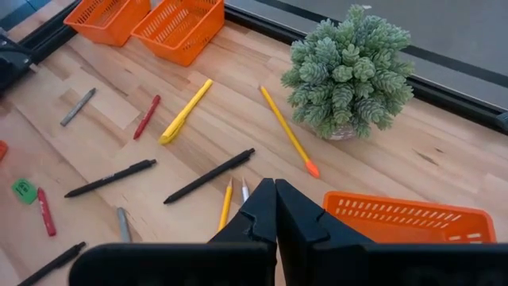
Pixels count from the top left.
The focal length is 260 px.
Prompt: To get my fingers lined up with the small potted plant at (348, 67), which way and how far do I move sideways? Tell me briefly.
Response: Something like 0.08 metres to the right.

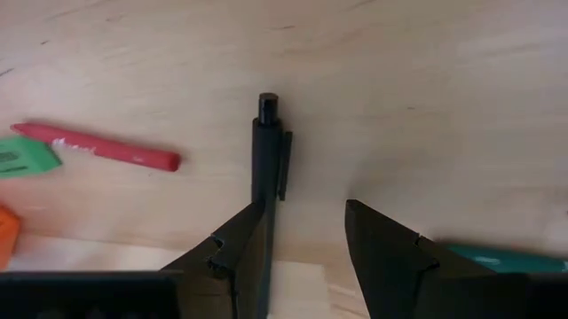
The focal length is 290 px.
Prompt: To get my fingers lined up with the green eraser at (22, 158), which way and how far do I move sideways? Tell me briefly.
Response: Something like 0.15 metres to the left.

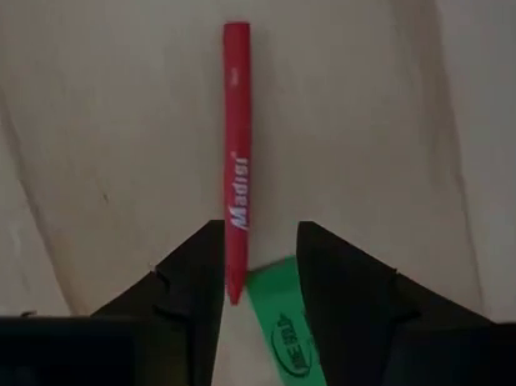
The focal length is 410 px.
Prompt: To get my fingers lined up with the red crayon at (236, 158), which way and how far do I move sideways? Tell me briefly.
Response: Something like 0.01 metres to the left.

